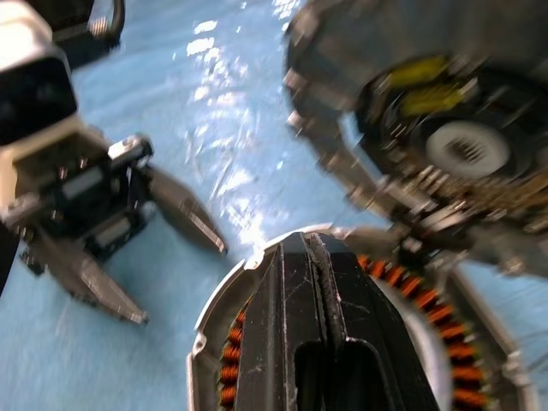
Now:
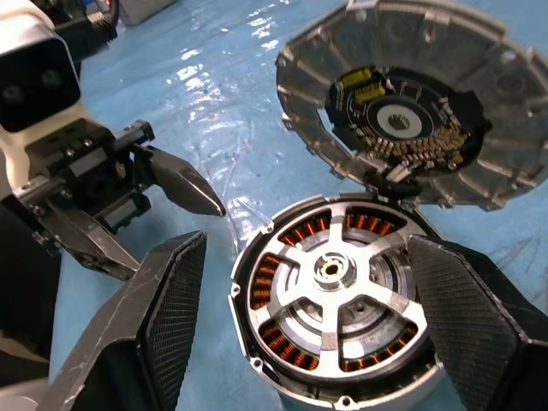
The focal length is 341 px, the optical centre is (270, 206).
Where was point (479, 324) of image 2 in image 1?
on the gripper
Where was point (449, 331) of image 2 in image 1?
on the gripper
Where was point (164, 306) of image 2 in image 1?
on the gripper
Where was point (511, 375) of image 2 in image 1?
on the gripper
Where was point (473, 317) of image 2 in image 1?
on the gripper
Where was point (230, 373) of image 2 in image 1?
out of view
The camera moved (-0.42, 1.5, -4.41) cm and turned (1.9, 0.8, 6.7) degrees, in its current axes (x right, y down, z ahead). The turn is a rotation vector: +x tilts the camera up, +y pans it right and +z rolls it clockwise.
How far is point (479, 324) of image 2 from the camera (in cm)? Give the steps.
In image 1: it moves with the camera, so can't triangulate
Depth ≈ 6.9 cm
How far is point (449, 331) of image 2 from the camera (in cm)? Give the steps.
In image 1: it moves with the camera, so can't triangulate
Depth ≈ 7.9 cm
